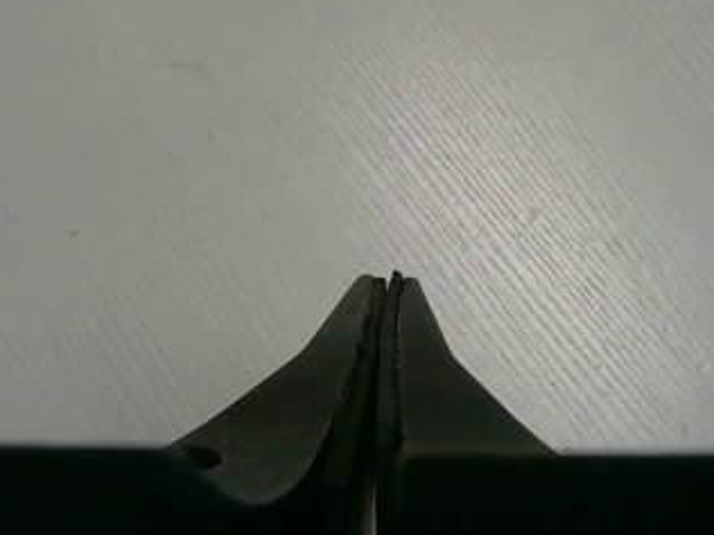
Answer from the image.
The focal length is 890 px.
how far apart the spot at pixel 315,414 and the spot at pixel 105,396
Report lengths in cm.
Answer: 25.9
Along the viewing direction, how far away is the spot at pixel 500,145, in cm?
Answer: 33.5
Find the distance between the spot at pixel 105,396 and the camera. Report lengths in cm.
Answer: 33.2
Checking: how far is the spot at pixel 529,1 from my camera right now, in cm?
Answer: 34.3
